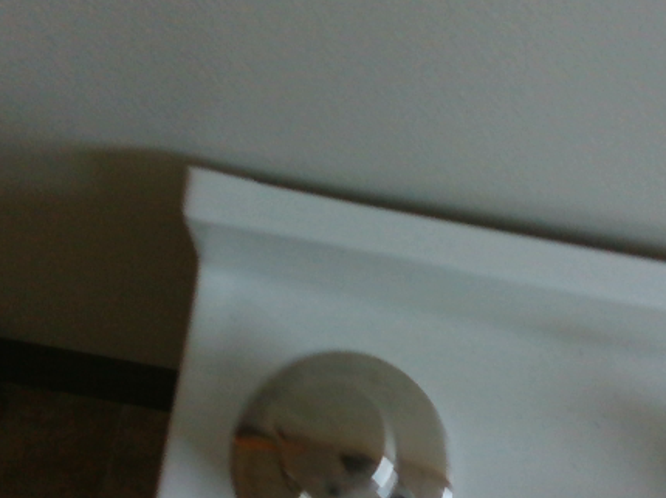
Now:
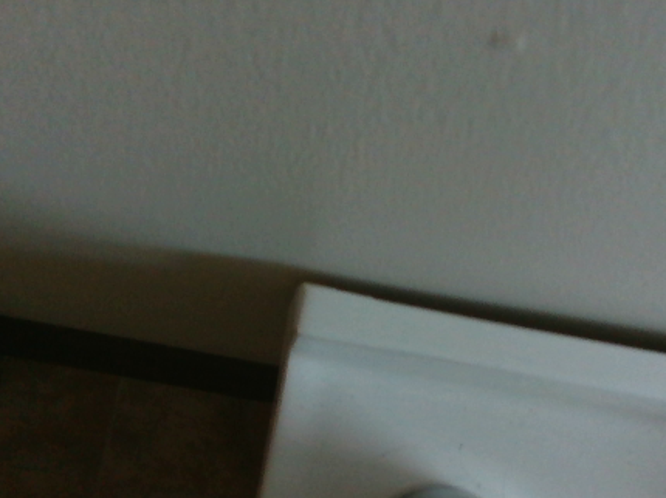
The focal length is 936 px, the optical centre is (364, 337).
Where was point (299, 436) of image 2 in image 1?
[208, 347]
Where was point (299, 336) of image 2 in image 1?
[195, 232]
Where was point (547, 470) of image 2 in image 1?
[449, 385]
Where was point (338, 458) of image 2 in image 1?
[243, 369]
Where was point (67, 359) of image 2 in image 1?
[73, 387]
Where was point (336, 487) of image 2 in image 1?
[241, 397]
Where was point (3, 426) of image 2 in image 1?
[9, 452]
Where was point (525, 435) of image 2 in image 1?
[428, 350]
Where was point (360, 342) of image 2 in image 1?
[244, 230]
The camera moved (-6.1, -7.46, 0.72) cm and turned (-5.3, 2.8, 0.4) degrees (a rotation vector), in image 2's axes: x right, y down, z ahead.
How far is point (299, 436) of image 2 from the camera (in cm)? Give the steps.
In image 1: (208, 347)
Lens distortion: small
Without the rotation = (208, 347) rotated by (5.3, -2.8, -0.4) degrees = (160, 261)
Disparity in y = 261 - 436 = -175 px
Pixels from centre = 261 - 337 = -76 px
Depth = (focal length · move down - pixels from centre · move ahead) / disparity = (936 · (-7.46) - (-76) · 0.72) / (-175) = (-6982.56 - (-54.72)) / (-175) = -6927.84 / (-175) = 39.6 cm
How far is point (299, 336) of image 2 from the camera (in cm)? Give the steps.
In image 1: (195, 232)
Lens distortion: small
Without the rotation = (195, 232) rotated by (5.3, -2.8, -0.4) degrees = (143, 143)
Disparity in y = 143 - 336 = -193 px
Pixels from centre = 143 - 337 = -194 px
Depth = (focal length · move down - pixels from centre · move ahead) / disparity = (936 · (-7.46) - (-194) · 0.72) / (-193) = (-6982.56 - (-139.68)) / (-193) = -6842.88 / (-193) = 35.5 cm
